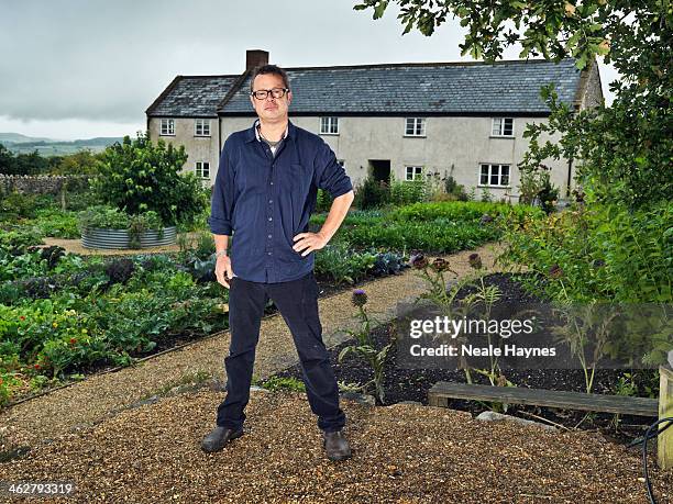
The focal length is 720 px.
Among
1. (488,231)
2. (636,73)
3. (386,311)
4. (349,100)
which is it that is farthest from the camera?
(349,100)

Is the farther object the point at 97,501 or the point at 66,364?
the point at 66,364

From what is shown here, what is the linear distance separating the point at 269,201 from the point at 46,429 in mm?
2262

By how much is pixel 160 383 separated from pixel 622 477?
133 inches

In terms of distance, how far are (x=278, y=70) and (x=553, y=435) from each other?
8.26 ft

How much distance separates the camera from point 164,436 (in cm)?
404

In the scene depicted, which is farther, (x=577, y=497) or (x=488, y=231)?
(x=488, y=231)

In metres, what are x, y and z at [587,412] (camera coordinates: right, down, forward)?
(1.57, 1.00, 4.48)

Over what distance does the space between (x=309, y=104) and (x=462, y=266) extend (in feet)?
64.0

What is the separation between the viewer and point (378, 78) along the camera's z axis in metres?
29.7

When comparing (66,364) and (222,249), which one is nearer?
(222,249)

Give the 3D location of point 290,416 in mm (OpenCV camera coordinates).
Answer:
(-274, 992, 4305)

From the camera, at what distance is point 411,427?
13.5ft

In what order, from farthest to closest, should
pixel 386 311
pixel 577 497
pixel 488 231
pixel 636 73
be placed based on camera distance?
pixel 488 231 → pixel 386 311 → pixel 636 73 → pixel 577 497

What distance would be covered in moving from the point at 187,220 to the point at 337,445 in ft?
39.6

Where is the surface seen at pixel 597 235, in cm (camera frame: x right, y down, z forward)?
(195, -12, 534)

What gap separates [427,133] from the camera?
2755 centimetres

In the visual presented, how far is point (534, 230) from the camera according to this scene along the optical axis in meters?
8.74

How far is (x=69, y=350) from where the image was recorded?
586 centimetres

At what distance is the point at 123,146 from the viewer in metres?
14.9

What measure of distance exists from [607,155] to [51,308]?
17.8 feet

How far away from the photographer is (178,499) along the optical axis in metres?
3.29

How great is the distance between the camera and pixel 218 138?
3191 cm
